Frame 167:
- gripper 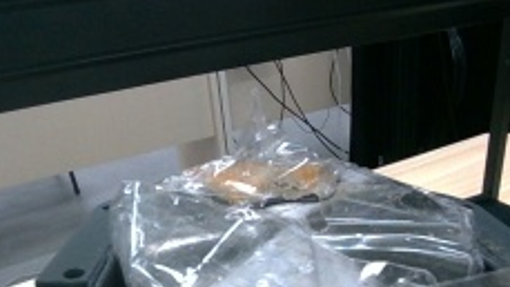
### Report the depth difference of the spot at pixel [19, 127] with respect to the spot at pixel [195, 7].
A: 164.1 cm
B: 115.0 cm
B

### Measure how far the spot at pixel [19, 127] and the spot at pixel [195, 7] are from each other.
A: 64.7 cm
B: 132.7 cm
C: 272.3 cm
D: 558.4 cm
B

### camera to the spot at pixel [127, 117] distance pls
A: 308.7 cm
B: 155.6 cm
B

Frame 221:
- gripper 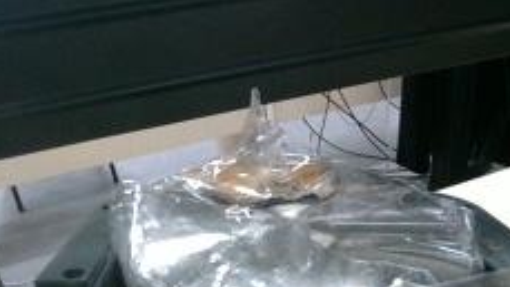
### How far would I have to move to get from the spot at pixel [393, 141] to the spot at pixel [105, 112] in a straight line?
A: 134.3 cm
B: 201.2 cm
B

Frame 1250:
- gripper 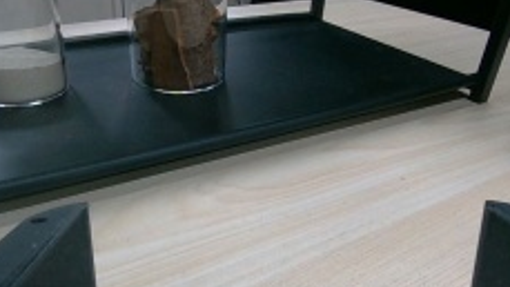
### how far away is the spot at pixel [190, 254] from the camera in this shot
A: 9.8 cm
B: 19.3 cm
B

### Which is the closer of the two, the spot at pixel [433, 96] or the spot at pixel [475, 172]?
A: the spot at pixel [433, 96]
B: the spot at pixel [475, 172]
B

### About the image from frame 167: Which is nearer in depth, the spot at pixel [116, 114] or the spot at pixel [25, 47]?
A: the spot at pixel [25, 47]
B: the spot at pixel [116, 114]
A

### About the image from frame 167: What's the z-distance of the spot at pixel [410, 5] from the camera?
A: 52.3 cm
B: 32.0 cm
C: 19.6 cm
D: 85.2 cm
B

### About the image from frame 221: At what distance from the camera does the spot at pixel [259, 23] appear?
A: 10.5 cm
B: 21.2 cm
B

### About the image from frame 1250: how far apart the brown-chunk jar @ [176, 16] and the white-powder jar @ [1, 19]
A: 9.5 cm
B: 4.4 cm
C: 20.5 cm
A

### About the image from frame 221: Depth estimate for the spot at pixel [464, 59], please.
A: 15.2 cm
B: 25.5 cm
B

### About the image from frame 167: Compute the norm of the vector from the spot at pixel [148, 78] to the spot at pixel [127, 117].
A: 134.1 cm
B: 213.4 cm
A

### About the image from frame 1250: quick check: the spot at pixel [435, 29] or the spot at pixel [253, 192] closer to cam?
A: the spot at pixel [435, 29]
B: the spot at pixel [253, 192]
B

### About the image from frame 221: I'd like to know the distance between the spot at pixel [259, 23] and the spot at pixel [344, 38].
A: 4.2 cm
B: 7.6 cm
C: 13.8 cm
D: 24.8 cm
A

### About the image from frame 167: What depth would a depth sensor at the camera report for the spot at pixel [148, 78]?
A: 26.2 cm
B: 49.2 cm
A

